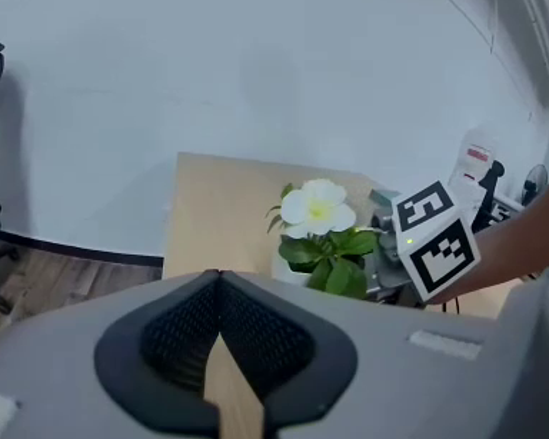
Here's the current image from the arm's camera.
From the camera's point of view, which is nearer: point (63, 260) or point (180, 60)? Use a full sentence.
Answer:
When point (63, 260) and point (180, 60) are compared by distance to the camera, the closer is point (180, 60).
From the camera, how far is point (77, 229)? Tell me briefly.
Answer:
Looking through the camera, point (77, 229) is about 0.87m away.
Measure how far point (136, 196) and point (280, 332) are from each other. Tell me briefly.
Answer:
Point (136, 196) and point (280, 332) sit about 1.06m from each other.
